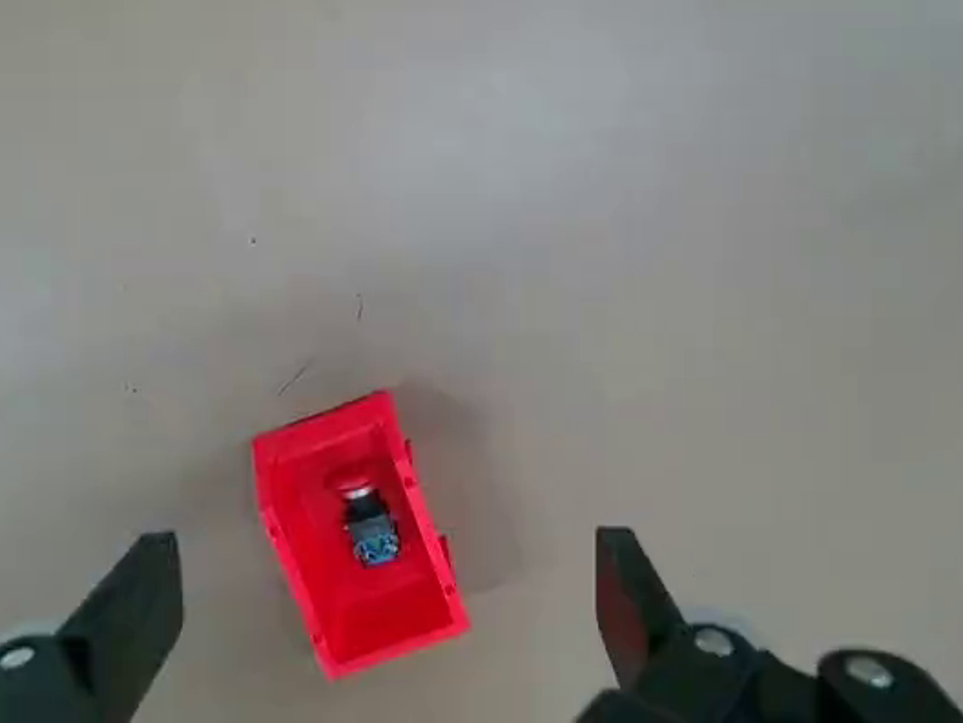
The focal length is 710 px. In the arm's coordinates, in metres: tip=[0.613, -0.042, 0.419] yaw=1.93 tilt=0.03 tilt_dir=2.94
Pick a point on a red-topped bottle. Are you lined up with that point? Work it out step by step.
Red-topped bottle: pixel (367, 528)
Where the gripper would land: (415, 311)
Gap right in the image ≈ -0.040 m
Gap up in the image ≈ -0.173 m
Image right, in the arm's axes = (cos(yaw), sin(yaw)) = (cos(1.93), sin(1.93)) = (-0.352, 0.936)
Image up, in the arm's axes = (-sin(yaw), cos(yaw)) = (-0.936, -0.352)
Move = gap right * image right + gap up * image up = -0.040 * (-0.352, 0.936) + (-0.173) * (-0.936, -0.352) = (0.176, 0.023) m
New position = tip + move = (0.613, -0.042) + (0.176, 0.023) = (0.789, -0.019) m
Distance to move = sqrt(0.176^2 + 0.023^2) = 0.177 m
Lined up (within 0.02 m)? 0.177 >= 0.02, so no
